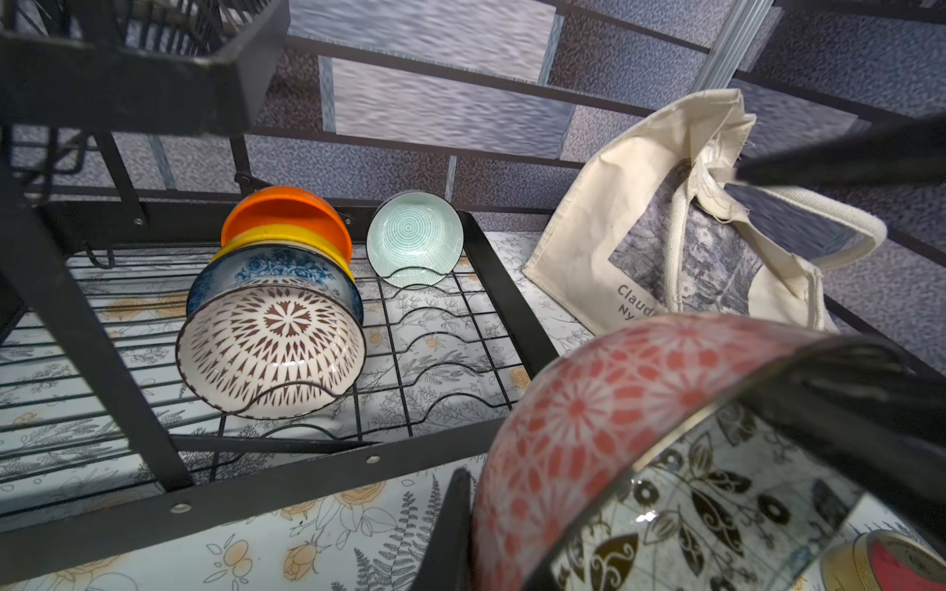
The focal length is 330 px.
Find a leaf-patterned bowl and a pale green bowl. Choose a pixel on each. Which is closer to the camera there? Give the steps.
Leaf-patterned bowl: pixel (271, 343), depth ≈ 26.7 cm
Pale green bowl: pixel (415, 232), depth ≈ 38.4 cm
Compare the depths: 26.7 < 38.4
Answer: leaf-patterned bowl
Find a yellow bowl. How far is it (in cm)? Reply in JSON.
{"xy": [290, 235], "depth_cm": 24.7}
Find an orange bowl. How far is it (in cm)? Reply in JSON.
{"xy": [277, 204], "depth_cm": 28.7}
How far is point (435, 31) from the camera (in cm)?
39.7
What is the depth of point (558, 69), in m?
0.473
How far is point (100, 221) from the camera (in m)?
0.303
